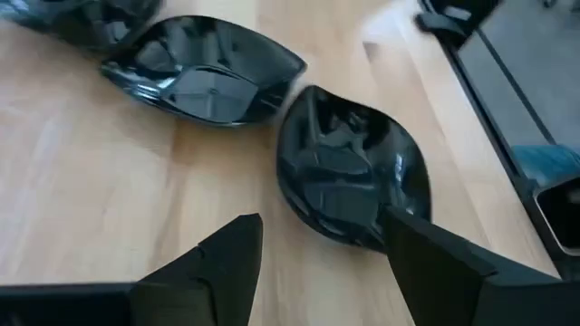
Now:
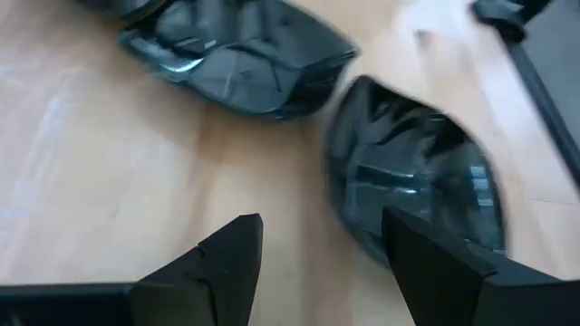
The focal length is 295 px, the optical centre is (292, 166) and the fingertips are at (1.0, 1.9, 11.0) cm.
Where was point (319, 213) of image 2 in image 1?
[277, 205]
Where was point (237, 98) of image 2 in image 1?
[204, 112]
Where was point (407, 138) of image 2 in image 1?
[351, 136]
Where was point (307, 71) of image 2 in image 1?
[264, 85]
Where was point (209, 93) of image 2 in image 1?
[180, 110]
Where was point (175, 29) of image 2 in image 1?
[148, 58]
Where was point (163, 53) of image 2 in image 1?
[139, 78]
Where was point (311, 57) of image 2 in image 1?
[266, 74]
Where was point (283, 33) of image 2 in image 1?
[240, 56]
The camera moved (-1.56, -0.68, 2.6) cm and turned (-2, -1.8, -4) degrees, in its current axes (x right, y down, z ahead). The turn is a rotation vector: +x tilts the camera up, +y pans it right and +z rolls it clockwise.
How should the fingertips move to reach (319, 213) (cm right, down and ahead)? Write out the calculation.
Match in image 1: (277, 205)
Lens distortion: small
Corrected for the turn = (277, 205) rotated by (2, 1.8, 4) degrees = (284, 194)
Shift in x = 284 − 319 = -35 px
Pixels from centre = 284 − 292 = -8 px
Depth = (focal length × move right − pixels from centre × move ahead) ÷ shift = (295 × (-1.56) − (-8) × 2.6) ÷ (-35) = (-460.2 − (-20.8)) ÷ (-35) = -439.4 ÷ (-35) = 12.6 cm
Right of the camera = (x − centre x) × depth ÷ focal length = (319 − 292) × 12.6 ÷ 295 = 1.2 cm
Down from the camera = (y − centre y) × depth ÷ focal length = (213 − 166) × 12.6 ÷ 295 = 2.0 cm
From the fingertips = (right, down, depth) − fingertips = (1.2, 2.0, 12.6) − (1.0, 1.9, 11.0) = (0.2, 0.1, 1.6) cm
If I closed now, would that point be between the fingertips? maybe
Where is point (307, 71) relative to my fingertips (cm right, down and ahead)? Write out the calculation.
Match in image 1: (264, 85)
Lens distortion: small
Corrected for the turn = (264, 85) rotated by (2, 1.8, 4) degrees = (279, 73)
Shift in x = 279 − 307 = -28 px
Pixels from centre = 279 − 292 = -13 px
Depth = (focal length × move right − pixels from centre × move ahead) ÷ shift = (295 × (-1.56) − (-13) × 2.6) ÷ (-28) = (-460.2 − (-33.8)) ÷ (-28) = -426.4 ÷ (-28) = 15.2 cm
Right of the camera = (x − centre x) × depth ÷ focal length = (307 − 292) × 15.2 ÷ 295 = 0.8 cm
Down from the camera = (y − centre y) × depth ÷ focal length = (71 − 166) × 15.2 ÷ 295 = -4.9 cm
From the fingertips = (right, down, depth) − fingertips = (0.8, -4.9, 15.2) − (1.0, 1.9, 11.0) = (-0.2, -6.8, 4.2) cm
If I closed now, would that point be between the fingertips? no
